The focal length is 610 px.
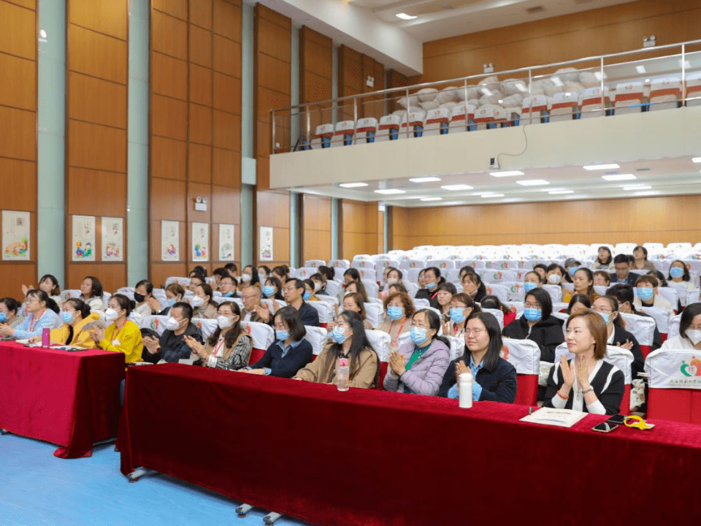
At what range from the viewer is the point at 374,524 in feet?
10.2

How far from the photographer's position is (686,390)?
3759 millimetres

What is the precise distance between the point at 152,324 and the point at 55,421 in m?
1.70

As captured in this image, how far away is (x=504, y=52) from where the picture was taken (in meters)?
21.6

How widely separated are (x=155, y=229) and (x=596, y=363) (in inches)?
463

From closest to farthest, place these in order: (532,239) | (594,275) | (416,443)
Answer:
(416,443) → (594,275) → (532,239)

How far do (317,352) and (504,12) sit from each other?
18.2 metres

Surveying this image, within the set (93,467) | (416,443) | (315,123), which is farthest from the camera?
(315,123)

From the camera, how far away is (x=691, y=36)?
61.0 feet

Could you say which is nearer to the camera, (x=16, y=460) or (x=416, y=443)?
(x=416, y=443)

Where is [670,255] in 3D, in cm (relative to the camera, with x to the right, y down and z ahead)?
(736, -18, 1415)

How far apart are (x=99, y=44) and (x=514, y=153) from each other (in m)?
8.65

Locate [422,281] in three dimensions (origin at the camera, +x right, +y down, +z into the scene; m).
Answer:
(1.03, 0.27, 8.78)

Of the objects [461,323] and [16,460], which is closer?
[16,460]

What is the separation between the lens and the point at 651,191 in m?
18.4

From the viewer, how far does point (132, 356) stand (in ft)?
18.4

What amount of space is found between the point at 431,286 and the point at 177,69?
8.88 metres

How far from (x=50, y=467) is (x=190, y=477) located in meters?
1.28

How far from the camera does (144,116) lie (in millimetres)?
13593

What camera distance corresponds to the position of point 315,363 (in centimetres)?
450

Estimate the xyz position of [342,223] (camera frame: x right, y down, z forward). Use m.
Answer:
(-0.25, -1.26, 19.73)

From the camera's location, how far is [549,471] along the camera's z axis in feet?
8.53

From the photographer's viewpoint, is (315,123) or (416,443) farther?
(315,123)
